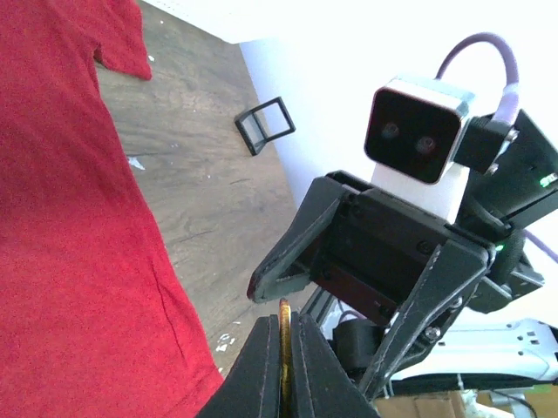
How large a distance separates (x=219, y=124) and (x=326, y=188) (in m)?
0.40

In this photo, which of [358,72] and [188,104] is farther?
[358,72]

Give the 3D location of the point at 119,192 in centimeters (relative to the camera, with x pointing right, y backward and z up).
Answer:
(-15.5, -32.2, 1.8)

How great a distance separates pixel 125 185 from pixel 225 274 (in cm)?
17.2

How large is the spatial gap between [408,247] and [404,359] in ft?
0.19

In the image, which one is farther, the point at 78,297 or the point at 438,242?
the point at 78,297

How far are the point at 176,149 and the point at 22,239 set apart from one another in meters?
0.22

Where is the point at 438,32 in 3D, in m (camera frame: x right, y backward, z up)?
(0.301, -0.655, 0.348)

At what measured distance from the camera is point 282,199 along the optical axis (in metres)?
0.69

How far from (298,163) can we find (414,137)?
632 mm

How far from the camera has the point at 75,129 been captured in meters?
0.30

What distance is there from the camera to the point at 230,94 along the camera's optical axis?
61.3 centimetres

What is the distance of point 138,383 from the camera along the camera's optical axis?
0.28 metres

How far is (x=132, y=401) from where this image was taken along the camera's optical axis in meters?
0.27

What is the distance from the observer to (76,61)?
32.0cm

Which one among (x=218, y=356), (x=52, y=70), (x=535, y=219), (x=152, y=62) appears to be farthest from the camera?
(x=152, y=62)

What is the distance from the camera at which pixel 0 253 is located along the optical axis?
222mm

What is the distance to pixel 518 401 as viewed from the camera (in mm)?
687

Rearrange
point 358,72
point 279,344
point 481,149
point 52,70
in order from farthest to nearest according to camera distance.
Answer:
point 358,72, point 52,70, point 481,149, point 279,344

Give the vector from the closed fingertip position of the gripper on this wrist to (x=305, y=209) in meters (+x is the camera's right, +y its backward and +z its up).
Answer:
(0.011, -0.083, 0.036)

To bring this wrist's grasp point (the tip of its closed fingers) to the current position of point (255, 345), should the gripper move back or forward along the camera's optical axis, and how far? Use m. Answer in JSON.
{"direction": "back", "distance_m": 0.022}

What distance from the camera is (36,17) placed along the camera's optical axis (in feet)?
0.98

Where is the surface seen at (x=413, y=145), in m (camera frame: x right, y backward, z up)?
(0.063, -0.164, 0.032)

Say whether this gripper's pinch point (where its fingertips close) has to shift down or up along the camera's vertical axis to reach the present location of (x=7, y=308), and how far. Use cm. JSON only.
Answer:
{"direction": "down", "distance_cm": 2.7}

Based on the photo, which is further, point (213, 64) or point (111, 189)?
point (213, 64)

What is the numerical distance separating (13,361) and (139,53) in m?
0.35

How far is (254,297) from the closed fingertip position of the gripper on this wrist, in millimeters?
56
